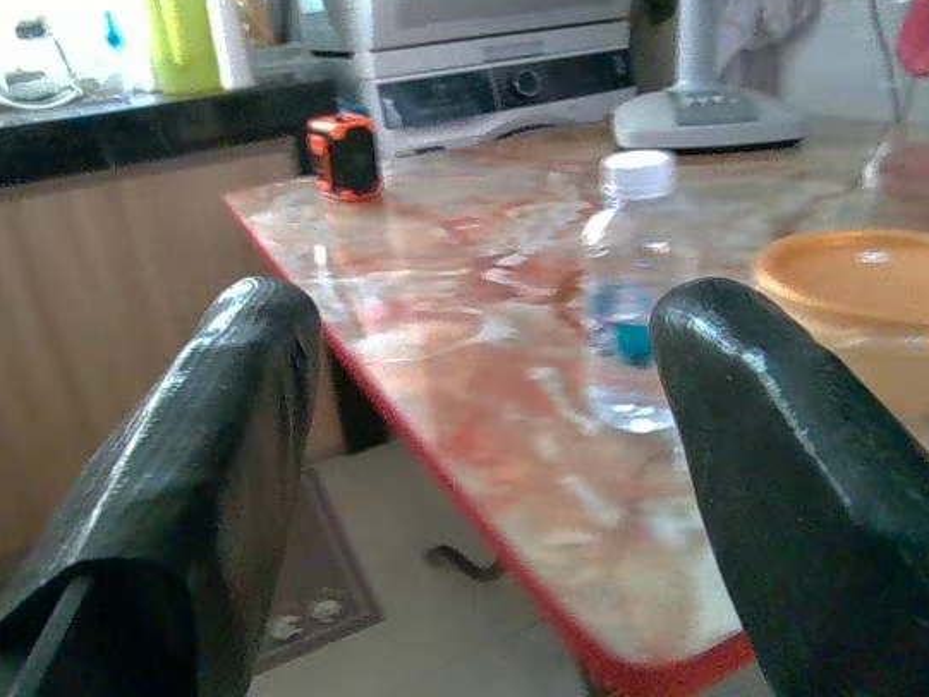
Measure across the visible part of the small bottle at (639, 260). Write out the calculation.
Physical size ≈ 14.0 cm
Edges: (637, 151), (643, 431)
Size in pixels = √((643 - 637)² + (431 - 151)²) = 280 px
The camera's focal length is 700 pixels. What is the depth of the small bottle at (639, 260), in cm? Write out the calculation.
Depth = focal length · physical size / size in pixels = 700 · 14.0 / 280 = 35.0 cm
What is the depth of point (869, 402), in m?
0.068
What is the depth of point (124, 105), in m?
1.234
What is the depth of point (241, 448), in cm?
6.7
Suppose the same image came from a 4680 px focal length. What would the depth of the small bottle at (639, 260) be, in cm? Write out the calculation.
Depth = focal length · physical size / size in pixels = 4680 · 14.0 / 280 = 234.0 cm
